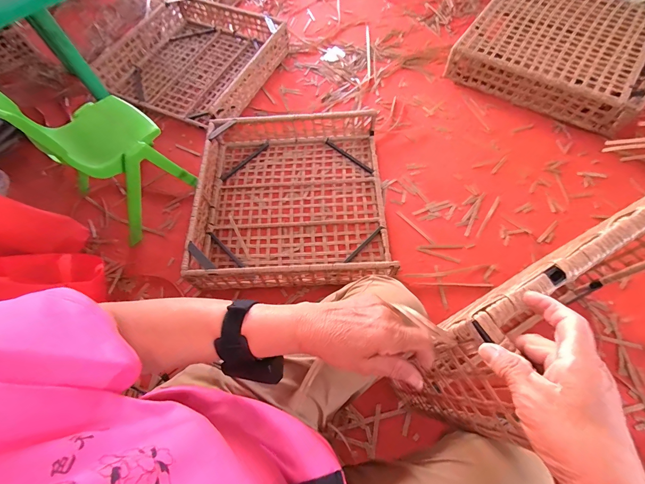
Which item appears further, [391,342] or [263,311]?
[263,311]

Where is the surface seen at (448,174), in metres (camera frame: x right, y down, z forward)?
(0.473, -0.251, 1.126)

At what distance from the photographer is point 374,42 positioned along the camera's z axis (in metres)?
1.461

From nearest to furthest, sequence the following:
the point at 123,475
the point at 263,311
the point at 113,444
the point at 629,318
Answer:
the point at 123,475
the point at 113,444
the point at 263,311
the point at 629,318

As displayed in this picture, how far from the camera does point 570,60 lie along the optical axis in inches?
45.07

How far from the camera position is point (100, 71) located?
1.169m

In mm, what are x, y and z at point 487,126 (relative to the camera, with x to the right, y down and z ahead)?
(665, -462, 1215)

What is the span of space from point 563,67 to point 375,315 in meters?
1.381

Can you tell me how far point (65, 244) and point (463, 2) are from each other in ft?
6.781

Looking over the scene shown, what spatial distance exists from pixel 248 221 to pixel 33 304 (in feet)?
2.691

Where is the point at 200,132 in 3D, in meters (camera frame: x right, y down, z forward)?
(-0.501, -0.450, 1.230)

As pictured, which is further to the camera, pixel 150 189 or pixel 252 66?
pixel 252 66

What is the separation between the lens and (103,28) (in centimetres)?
134.4

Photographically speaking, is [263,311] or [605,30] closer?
[263,311]

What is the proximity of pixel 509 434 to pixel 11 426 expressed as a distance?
16.26 inches

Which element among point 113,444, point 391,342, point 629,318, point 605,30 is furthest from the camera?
point 605,30

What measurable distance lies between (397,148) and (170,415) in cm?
115.3

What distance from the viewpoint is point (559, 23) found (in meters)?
1.237

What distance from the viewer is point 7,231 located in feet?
2.646

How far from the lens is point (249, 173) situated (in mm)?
1131

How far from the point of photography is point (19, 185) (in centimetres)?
104.9

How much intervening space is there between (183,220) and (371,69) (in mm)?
1054

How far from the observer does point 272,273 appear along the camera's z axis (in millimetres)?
862
